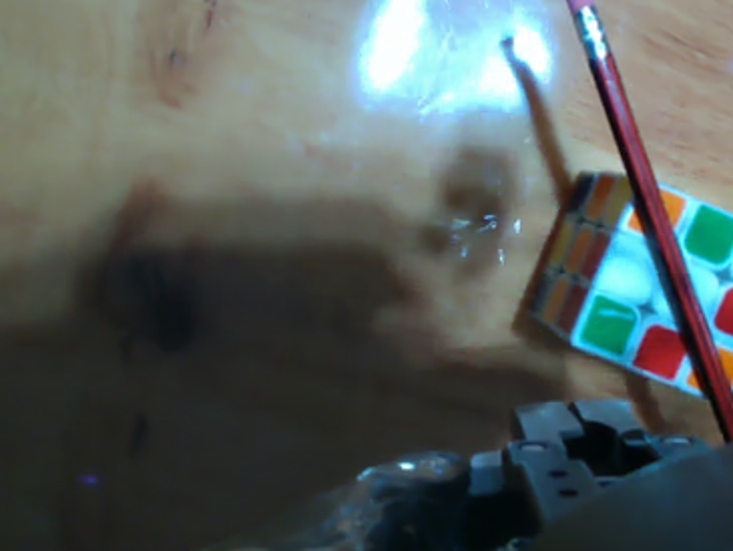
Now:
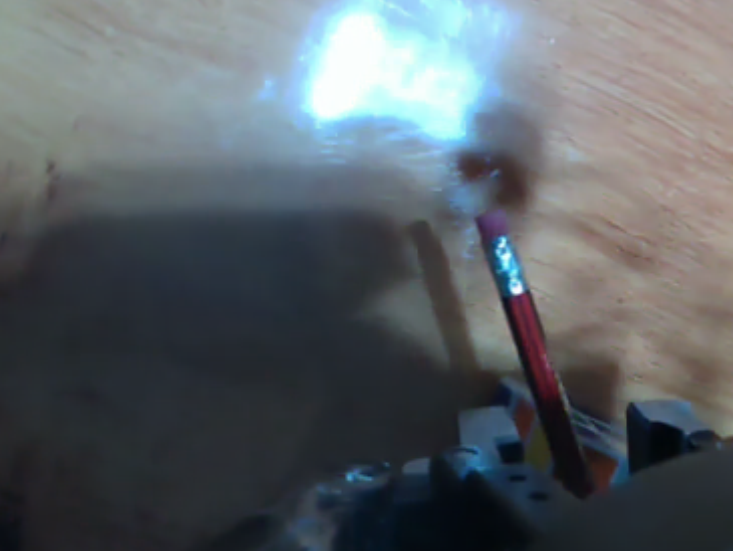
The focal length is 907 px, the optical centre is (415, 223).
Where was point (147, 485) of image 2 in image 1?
[293, 265]
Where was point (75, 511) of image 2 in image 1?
[236, 286]
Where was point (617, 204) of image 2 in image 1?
[679, 21]
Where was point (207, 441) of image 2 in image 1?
[341, 228]
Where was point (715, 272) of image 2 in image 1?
out of view
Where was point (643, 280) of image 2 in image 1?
[703, 87]
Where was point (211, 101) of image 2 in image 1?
out of view
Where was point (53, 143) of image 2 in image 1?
out of view
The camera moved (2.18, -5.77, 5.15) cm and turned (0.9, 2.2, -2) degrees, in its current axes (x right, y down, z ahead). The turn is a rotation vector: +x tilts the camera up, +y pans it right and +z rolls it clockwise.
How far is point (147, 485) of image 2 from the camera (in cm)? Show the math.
Same point in image 1: (293, 265)
Lens distortion: small
With the camera's turn undone = (293, 265) rotated by (-0.9, -2.2, 2) degrees = (256, 275)
Parallax in y = 275 - 485 = -210 px
Pixels from centre = 275 - 223 = 52 px
Depth = (focal length * move down - pixels from centre * move ahead) / parallax = (907 * (-5.77) - 52 * 5.15) / (-210) = (-5233.39 - 267.8) / (-210) = -5501.19 / (-210) = 26.2 cm
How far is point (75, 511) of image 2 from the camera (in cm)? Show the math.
Same point in image 1: (236, 286)
Lens distortion: small
With the camera's turn undone = (236, 286) rotated by (-0.9, -2.2, 2) degrees = (197, 294)
Parallax in y = 294 - 511 = -217 px
Pixels from centre = 294 - 223 = 71 px
Depth = (focal length * move down - pixels from centre * move ahead) / parallax = (907 * (-5.77) - 71 * 5.15) / (-217) = (-5233.39 - 365.65) / (-217) = -5599.04 / (-217) = 25.8 cm
